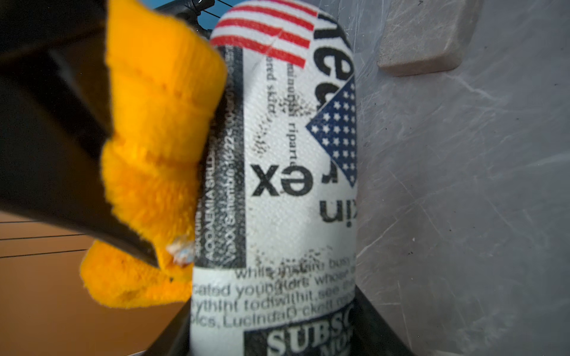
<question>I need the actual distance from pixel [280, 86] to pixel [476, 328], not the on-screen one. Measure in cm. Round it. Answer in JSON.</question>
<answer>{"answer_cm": 23}</answer>
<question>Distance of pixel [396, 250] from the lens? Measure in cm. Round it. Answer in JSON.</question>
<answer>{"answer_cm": 21}</answer>
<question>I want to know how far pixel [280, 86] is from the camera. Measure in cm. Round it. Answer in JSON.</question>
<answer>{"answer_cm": 7}</answer>
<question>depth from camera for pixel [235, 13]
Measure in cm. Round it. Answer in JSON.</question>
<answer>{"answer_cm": 7}</answer>
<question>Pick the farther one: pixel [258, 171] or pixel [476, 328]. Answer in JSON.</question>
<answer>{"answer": "pixel [476, 328]"}</answer>
